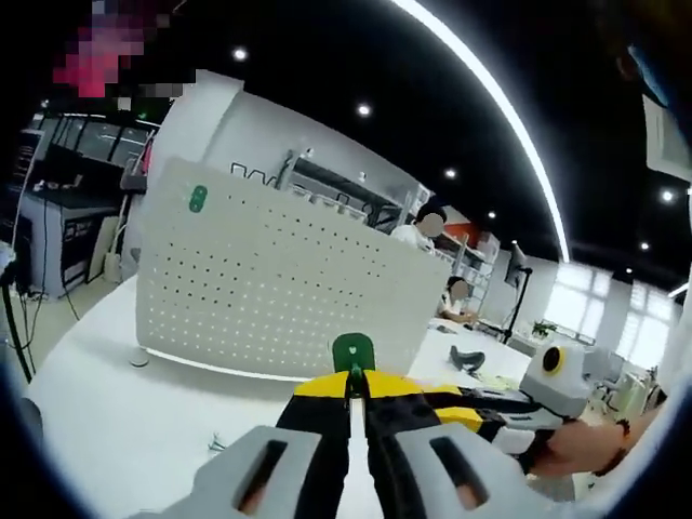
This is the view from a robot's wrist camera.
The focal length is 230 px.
[request] Does the spot at pixel (x=201, y=346) lie farther from the camera than the spot at pixel (x=463, y=141)?
(A) Yes (B) No
[reply] B
[request] i need the depth for the spot at pixel (x=347, y=357)
(A) 13.1 cm (B) 6.5 cm (C) 26.4 cm
[reply] A
[request] How far back is the spot at pixel (x=245, y=102) relative to the spot at pixel (x=197, y=285), as seen by the camera?
(A) 103.2 cm (B) 179.9 cm (C) 59.2 cm (D) 313.5 cm
[reply] B
[request] whether the spot at pixel (x=269, y=133) is farther from the viewer than the spot at pixel (x=429, y=369)
(A) No (B) Yes
[reply] B
[request] Give me the direct distance from the spot at pixel (x=463, y=141) to the spot at pixel (x=347, y=357).
(A) 190.1 cm (B) 578.2 cm (C) 331.5 cm (D) 1008.5 cm
[reply] C
